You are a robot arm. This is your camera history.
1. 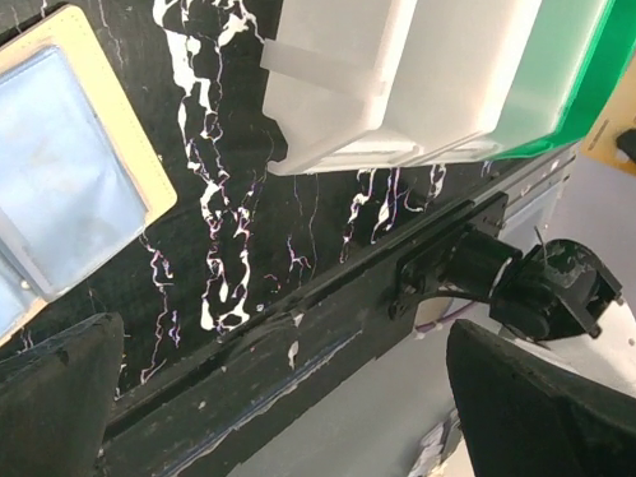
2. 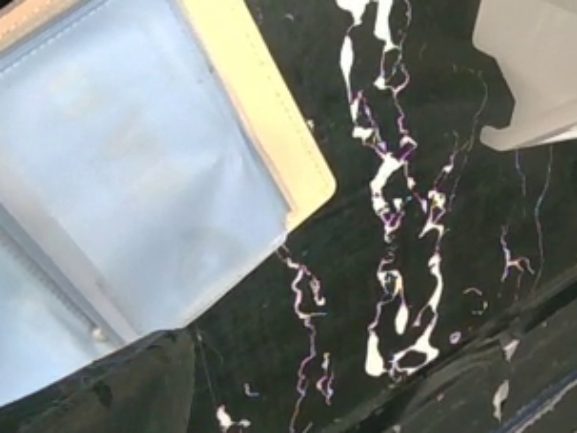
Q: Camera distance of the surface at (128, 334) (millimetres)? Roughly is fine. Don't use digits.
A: two hundred thirty-seven millimetres
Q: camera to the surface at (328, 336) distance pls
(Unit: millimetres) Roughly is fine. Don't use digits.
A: three hundred six millimetres
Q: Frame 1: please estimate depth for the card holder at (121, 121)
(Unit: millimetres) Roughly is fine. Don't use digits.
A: two hundred thirty-nine millimetres
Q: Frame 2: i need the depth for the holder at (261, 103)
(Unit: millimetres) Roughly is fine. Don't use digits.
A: two hundred thirty-four millimetres
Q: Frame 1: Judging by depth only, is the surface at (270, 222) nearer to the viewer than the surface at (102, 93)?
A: nope
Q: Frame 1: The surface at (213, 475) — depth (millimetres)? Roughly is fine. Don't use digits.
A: four hundred twenty-three millimetres
